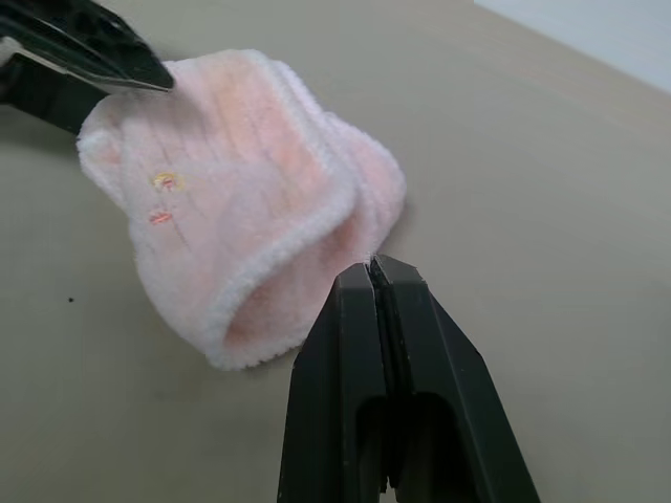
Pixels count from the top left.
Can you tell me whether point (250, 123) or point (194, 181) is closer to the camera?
point (194, 181)
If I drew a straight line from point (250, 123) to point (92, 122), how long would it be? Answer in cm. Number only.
7.3
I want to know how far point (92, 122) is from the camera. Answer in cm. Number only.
19.2
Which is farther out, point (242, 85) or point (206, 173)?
point (242, 85)
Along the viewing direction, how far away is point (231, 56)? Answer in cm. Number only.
21.9
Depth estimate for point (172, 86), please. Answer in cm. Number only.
19.8
